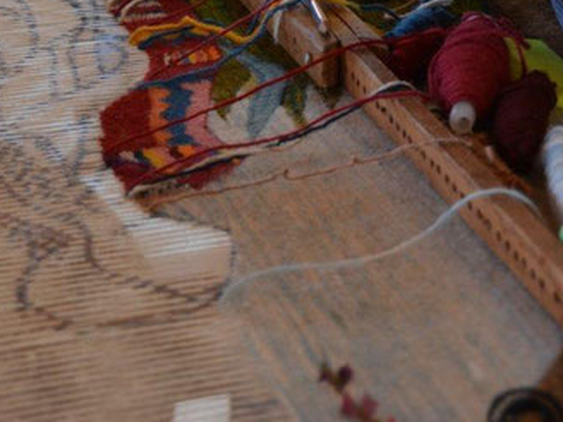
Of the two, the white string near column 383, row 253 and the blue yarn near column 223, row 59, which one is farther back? The blue yarn, by depth.
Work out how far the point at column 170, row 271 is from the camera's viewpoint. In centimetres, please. I'd estimate 108.3 centimetres.
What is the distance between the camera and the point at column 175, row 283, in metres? Close to 1.072 metres.
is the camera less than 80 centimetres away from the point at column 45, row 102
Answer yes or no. no
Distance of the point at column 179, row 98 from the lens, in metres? The depth is 1.317 metres.
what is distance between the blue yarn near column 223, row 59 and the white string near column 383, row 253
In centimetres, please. 34.3 centimetres
